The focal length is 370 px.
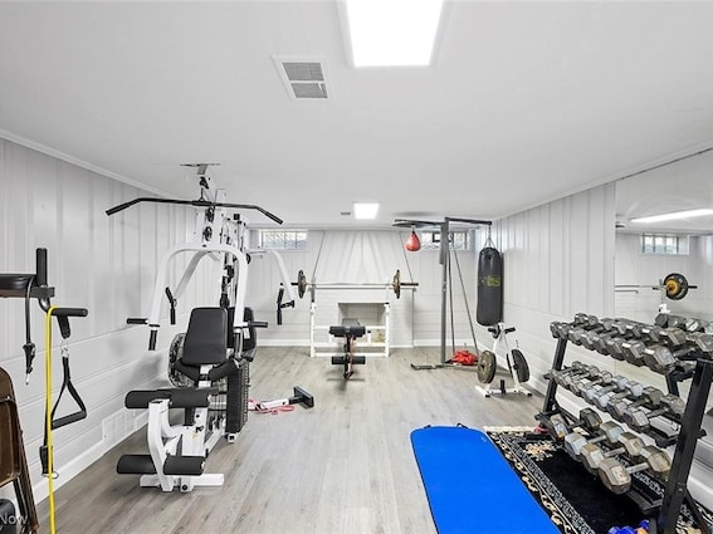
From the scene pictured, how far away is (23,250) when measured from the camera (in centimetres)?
226

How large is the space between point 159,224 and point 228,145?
188 centimetres

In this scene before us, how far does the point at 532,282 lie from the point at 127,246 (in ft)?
14.5

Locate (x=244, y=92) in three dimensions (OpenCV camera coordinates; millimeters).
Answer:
(-484, -757, 1603)

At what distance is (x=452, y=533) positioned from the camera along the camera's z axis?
202cm

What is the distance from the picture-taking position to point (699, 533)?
6.51 ft

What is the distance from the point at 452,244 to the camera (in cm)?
678

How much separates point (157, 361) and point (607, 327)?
158 inches

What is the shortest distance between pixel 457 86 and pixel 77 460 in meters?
3.42

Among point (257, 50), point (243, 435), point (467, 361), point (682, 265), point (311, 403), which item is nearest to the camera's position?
point (257, 50)

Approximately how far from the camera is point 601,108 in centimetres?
172

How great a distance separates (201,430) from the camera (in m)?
2.61

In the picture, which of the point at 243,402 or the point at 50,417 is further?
the point at 243,402

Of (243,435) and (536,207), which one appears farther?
(536,207)

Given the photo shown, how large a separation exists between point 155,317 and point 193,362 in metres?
0.54

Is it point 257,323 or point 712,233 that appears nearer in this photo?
point 712,233

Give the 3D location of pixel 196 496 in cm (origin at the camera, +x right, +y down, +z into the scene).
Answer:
(-104, 149, 241)

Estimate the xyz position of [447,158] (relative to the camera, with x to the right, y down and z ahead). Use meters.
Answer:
(0.63, -0.75, 2.56)

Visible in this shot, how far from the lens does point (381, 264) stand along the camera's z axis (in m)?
6.92

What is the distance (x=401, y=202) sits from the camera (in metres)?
4.27

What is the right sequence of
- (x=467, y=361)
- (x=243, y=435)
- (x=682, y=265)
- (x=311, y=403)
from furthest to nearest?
(x=467, y=361), (x=311, y=403), (x=243, y=435), (x=682, y=265)

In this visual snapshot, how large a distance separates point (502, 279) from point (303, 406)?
3.36 m

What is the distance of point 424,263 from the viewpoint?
6.91m
